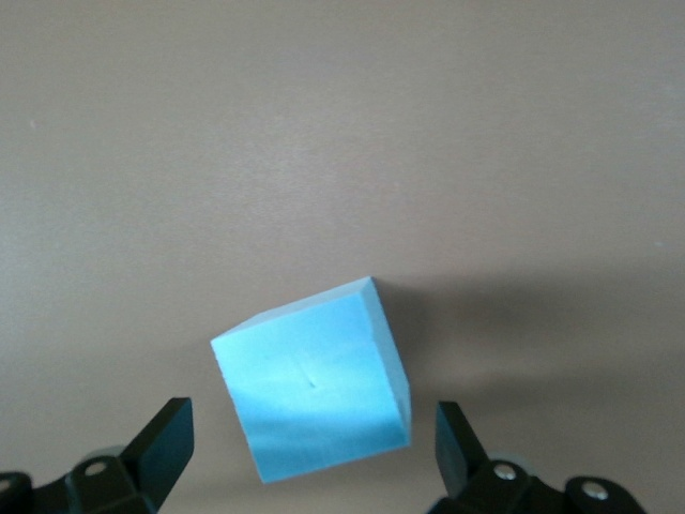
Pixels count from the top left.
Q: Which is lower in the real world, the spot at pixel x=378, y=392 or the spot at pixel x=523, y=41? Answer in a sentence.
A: The one that's lower is the spot at pixel x=523, y=41.
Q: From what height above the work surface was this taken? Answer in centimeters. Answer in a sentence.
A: The lens's height over the work surface is 21.0 cm.
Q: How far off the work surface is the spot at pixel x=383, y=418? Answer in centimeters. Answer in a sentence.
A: Measured up from the work surface, the spot at pixel x=383, y=418 is at 6.4 cm.
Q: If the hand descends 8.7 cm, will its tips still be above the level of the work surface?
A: No
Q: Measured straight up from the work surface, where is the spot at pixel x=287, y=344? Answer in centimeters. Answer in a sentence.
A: The spot at pixel x=287, y=344 is 6.2 cm above the work surface.
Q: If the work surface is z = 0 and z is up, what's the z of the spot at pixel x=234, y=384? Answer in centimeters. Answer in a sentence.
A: The spot at pixel x=234, y=384 is 6.1 cm above the work surface.
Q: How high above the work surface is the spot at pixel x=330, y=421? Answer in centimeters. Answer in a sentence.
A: The spot at pixel x=330, y=421 is 6.3 cm above the work surface.
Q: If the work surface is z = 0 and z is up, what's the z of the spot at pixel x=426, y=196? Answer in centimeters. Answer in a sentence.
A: The spot at pixel x=426, y=196 is 0.0 cm above the work surface.
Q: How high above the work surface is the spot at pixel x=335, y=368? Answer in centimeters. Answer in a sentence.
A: Measured up from the work surface, the spot at pixel x=335, y=368 is at 6.3 cm.
